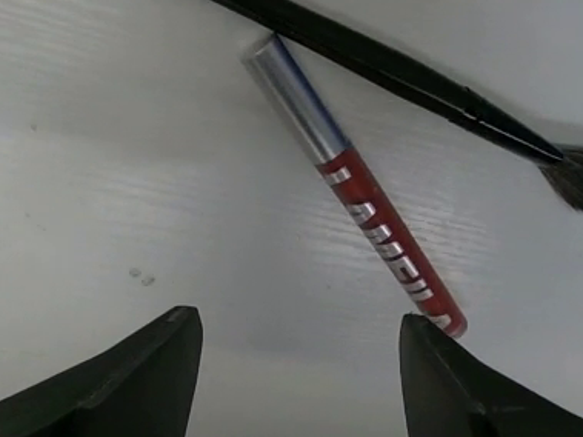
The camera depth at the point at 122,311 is two hundred twelve millimetres.
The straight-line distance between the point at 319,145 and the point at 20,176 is ninety-one millimetres.
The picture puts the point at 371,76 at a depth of one hundred eighty-three millimetres.
